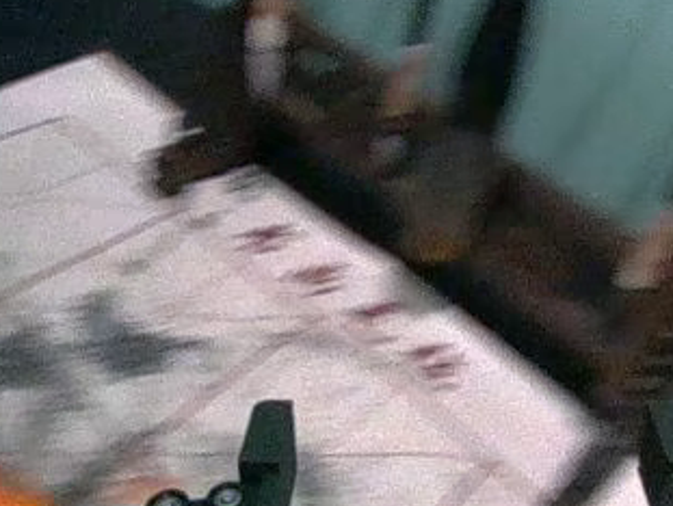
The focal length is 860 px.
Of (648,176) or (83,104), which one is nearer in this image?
(648,176)

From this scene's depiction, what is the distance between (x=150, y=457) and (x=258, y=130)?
0.613 feet

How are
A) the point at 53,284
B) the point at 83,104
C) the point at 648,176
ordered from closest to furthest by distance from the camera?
the point at 53,284 < the point at 648,176 < the point at 83,104

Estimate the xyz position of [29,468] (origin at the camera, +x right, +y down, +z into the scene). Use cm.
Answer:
(-11.0, 7.7, 33.1)

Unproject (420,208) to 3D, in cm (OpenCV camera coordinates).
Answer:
(3.3, -1.8, 33.3)

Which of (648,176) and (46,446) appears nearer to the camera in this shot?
(46,446)

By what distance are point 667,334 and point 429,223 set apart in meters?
0.098

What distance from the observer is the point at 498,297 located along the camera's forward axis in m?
0.418

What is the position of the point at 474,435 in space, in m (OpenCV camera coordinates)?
(0.058, 0.075, 0.360)

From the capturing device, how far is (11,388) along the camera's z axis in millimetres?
355

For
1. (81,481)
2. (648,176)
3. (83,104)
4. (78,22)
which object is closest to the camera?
(81,481)

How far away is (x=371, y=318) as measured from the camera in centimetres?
39.8

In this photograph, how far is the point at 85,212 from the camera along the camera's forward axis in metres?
0.431

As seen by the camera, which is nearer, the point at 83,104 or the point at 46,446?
the point at 46,446

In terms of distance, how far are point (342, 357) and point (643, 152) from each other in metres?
0.187

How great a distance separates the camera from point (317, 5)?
0.532 m

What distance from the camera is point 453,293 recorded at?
0.417 meters

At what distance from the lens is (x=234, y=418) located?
0.354m

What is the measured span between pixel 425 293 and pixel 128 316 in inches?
5.34

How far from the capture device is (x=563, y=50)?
1.412ft

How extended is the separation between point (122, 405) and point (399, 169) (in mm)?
148

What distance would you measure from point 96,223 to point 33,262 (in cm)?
3.5

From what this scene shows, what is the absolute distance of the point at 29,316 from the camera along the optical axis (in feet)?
1.250
